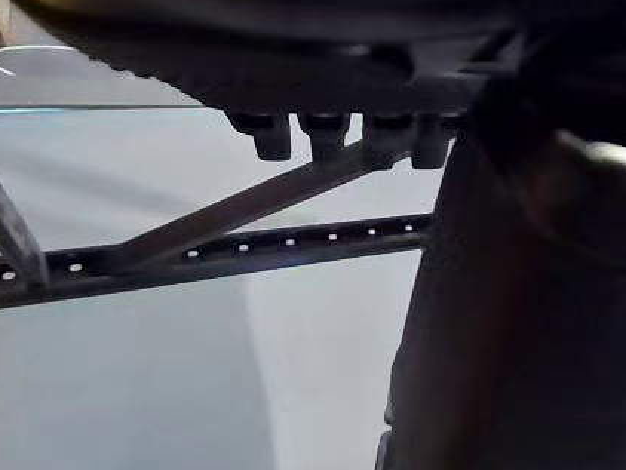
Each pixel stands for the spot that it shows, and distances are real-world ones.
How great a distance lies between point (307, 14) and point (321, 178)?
1.197ft

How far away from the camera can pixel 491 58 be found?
0.172 feet

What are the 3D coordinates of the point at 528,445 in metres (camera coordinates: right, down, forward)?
(0.027, 0.026, 0.054)

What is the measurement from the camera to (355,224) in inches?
23.75

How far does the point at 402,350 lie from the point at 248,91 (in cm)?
4.8

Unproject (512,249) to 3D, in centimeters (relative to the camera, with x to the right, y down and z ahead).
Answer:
(2.3, 0.2, 5.0)

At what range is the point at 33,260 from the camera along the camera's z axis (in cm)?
46.0

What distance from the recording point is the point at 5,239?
388 mm

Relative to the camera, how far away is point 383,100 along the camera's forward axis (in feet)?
0.226

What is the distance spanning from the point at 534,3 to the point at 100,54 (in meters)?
0.053

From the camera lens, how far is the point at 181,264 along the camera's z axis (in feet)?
1.767

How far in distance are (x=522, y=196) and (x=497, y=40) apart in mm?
18

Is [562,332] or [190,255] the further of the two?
[190,255]

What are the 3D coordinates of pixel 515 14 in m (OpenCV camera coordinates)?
(0.022, -0.024, 0.045)

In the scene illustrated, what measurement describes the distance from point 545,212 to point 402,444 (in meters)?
0.043

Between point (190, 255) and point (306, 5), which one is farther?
point (190, 255)

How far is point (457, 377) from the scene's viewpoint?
0.058 meters

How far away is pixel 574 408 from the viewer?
0.050 m

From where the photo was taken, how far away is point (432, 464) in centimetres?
6.4

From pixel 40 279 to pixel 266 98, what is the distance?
512 millimetres
